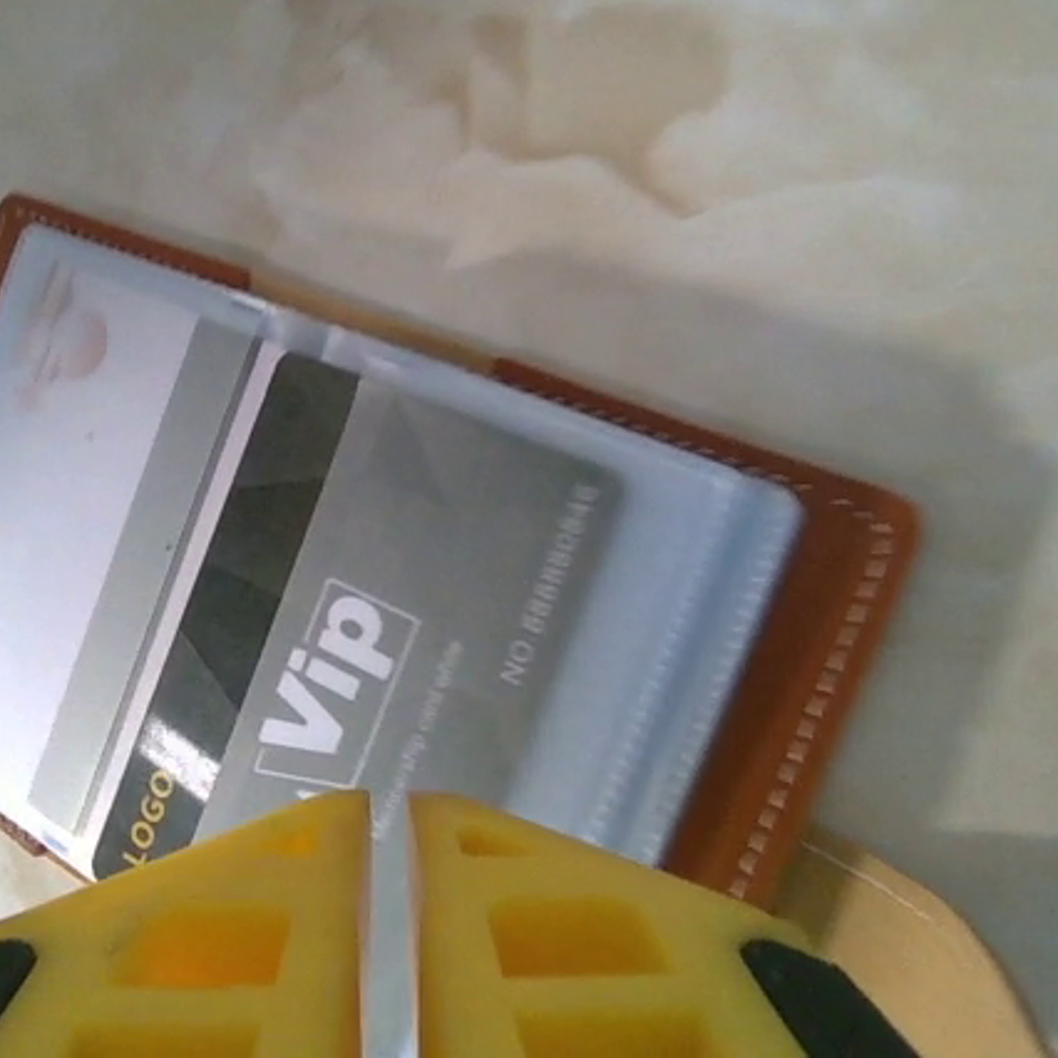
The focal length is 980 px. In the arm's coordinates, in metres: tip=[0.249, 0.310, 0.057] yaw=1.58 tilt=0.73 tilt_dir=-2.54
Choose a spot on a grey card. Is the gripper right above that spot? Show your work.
Grey card: pixel (386, 637)
Going straight down, the gripper lands at: (509, 784)
Gap right in the image ≈ -0.017 m
Gap up in the image ≈ 0.018 m
Image right, in the arm's axes = (cos(yaw), sin(yaw)) = (cos(1.58), sin(1.58)) = (-0.009, 1.000)
Image up, in the arm's axes = (-sin(yaw), cos(yaw)) = (-1.000, -0.009)
Move = gap right × image right + gap up × image up = -0.017 × (-0.009, 1.000) + 0.018 × (-1.000, -0.009) = (-0.018, -0.017) m
Target = tip + move = (0.249, 0.310) + (-0.018, -0.017) = (0.231, 0.293) m
Length of the move = √((-0.018)² + (-0.017)²) = 0.025 m
Lined up (within 0.02 m)? 0.025 ≥ 0.02, so no
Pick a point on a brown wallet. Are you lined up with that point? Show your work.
Brown wallet: pixel (828, 637)
Going straight down, the gripper lands at: (509, 784)
Gap right in the image ≈ 0.037 m
Gap up in the image ≈ 0.019 m
Image right, in the arm's axes = (cos(yaw), sin(yaw)) = (cos(1.58), sin(1.58)) = (-0.009, 1.000)
Image up, in the arm's axes = (-sin(yaw), cos(yaw)) = (-1.000, -0.009)
Move = gap right × image right + gap up × image up = 0.037 × (-0.009, 1.000) + 0.019 × (-1.000, -0.009) = (-0.019, 0.037) m
Target = tip + move = (0.249, 0.310) + (-0.019, 0.037) = (0.230, 0.347) m
Length of the move = √((-0.019)² + 0.037²) = 0.042 m
Lined up (within 0.02 m)? 0.042 ≥ 0.02, so no
